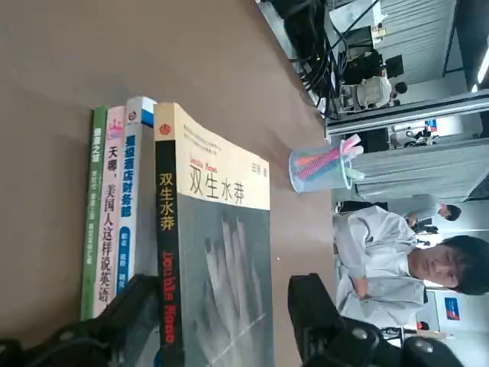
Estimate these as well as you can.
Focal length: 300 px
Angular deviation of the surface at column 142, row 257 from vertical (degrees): 88
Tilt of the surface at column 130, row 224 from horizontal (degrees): 82
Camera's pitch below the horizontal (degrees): 28
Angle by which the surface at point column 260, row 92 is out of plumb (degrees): 90
